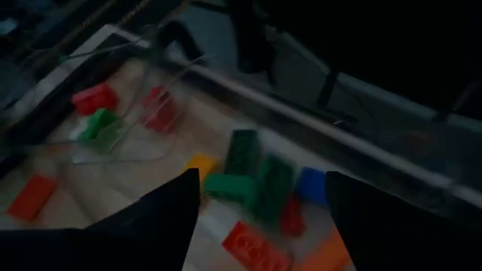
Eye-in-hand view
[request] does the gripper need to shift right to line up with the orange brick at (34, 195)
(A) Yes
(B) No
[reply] B
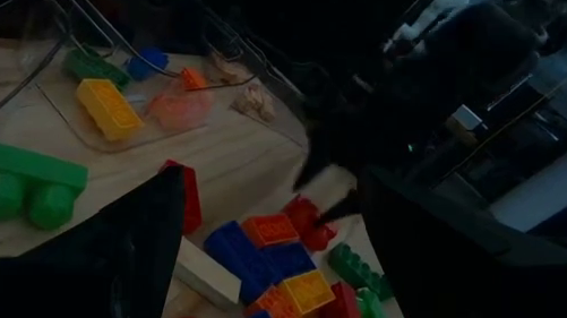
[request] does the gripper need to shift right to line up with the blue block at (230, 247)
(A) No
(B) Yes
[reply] A
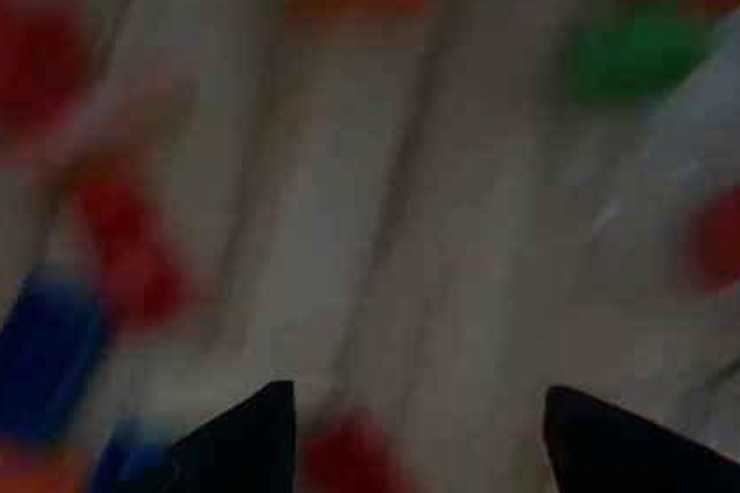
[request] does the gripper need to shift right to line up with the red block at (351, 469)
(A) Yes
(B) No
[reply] B
